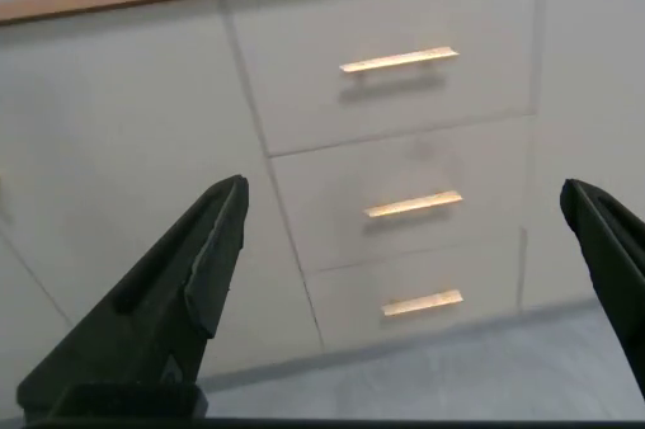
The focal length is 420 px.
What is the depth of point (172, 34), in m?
0.525
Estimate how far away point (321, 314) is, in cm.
83.9
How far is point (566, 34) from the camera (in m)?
0.619
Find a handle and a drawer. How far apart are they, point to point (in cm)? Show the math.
Handle: pixel (437, 53), depth ≈ 59.0 cm
Drawer: pixel (324, 23), depth ≈ 54.9 cm
Offset across the image ≈ 15.8 cm
Depth offset = 59.0 - 54.9 = 4.1 cm
Distance = √(offset across the image² + depth offset²) = √(15.8² + 4.1²) = 16.3 cm
